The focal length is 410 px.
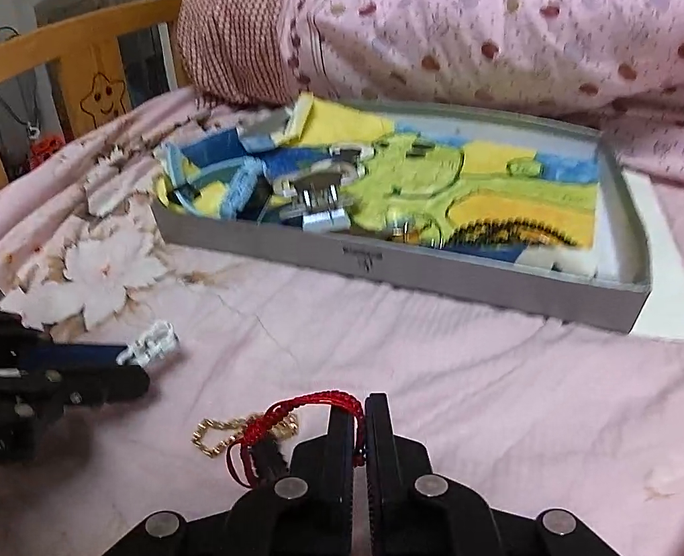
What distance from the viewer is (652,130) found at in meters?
0.333

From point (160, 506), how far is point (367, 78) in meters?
0.440

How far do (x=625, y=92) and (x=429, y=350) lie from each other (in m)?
0.327

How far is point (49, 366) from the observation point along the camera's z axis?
14.1 centimetres

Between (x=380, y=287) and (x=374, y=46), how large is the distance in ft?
0.942

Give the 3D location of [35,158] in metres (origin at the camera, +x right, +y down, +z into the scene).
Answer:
(-1.573, -0.636, 1.621)

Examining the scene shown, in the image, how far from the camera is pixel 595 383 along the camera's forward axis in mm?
169

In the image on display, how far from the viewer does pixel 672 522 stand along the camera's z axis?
0.342 feet

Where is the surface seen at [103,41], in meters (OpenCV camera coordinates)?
(-0.374, -0.373, 0.486)

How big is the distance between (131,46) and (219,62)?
4.411ft

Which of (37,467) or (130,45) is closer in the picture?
(37,467)

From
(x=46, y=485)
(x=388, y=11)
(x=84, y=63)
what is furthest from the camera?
(x=84, y=63)

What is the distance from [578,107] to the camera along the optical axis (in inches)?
13.60

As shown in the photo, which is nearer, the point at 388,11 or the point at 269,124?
the point at 388,11

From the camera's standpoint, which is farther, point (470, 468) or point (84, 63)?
point (84, 63)

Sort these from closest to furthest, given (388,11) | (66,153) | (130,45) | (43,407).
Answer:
(43,407), (388,11), (66,153), (130,45)

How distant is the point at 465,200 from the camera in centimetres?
31.1

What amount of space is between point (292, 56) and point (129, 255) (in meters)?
0.303

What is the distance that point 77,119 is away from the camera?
0.496 meters

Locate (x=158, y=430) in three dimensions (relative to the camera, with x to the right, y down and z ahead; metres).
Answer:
(-0.088, 0.072, 0.173)

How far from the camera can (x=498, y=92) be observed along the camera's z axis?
14.11 inches

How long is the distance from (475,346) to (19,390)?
205 mm

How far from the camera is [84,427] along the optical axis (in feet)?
0.566
